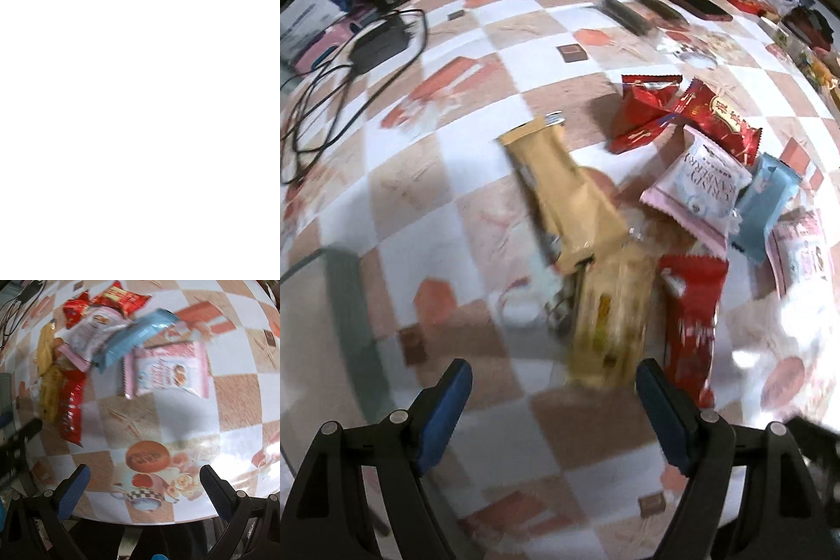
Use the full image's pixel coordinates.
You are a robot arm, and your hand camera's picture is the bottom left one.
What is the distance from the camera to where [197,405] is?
0.447 ft

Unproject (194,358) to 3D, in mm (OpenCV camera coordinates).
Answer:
(59, -69, 128)

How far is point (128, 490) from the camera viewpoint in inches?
6.68

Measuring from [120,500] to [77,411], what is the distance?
0.144m

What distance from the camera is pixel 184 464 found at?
0.493ft

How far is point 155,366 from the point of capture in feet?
0.448

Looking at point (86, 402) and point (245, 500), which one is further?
point (86, 402)

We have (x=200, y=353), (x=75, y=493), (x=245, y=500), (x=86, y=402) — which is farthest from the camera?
(x=86, y=402)

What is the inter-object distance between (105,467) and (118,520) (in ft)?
0.389

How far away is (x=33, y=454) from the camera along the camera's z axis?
19.9cm

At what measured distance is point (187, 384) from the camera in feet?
0.442

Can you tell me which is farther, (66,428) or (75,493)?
(66,428)

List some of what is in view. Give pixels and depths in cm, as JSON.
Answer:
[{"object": "pink biscuit packet", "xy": [165, 372], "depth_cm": 13.6}, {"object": "light blue packet", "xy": [135, 338], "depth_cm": 12.1}]

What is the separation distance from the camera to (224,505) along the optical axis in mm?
53

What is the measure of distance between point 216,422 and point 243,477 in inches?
4.10

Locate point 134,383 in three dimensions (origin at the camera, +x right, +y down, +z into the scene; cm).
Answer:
(-0.6, -4.1, 14.4)

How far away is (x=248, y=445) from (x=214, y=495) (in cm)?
11.3

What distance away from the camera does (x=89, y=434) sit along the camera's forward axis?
16.5cm
